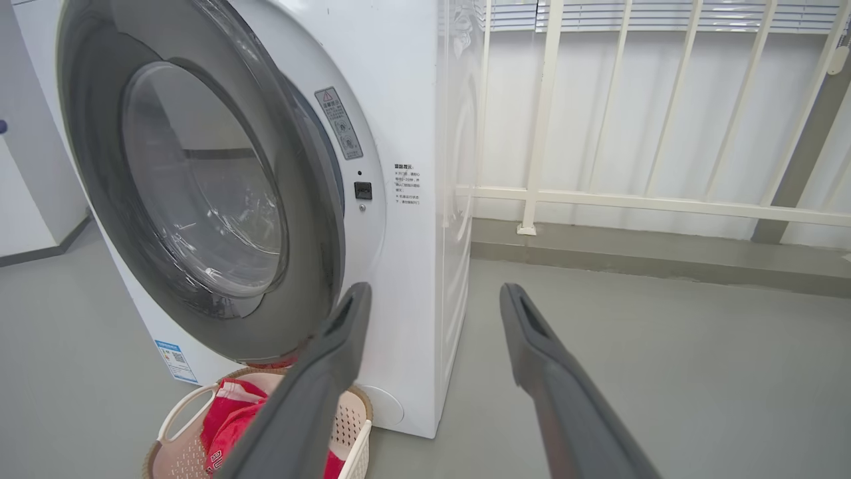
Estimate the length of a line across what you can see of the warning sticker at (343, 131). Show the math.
Real size ≈ 8.4 cm
Edges: (323, 89), (356, 157)
Size in the image = sqrt((356 - 323)^2 + (157 - 89)^2) = 76 px
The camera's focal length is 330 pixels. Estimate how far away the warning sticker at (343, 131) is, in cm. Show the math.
Depth = focal length * real size / size in the image = 330 * 8.4 / 76 = 36.5 cm
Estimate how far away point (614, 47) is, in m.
1.004
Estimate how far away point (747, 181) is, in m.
1.073
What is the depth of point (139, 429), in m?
0.607
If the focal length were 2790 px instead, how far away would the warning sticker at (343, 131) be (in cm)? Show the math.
Depth = focal length * real size / size in the image = 2790 * 8.4 / 76 = 308.4 cm
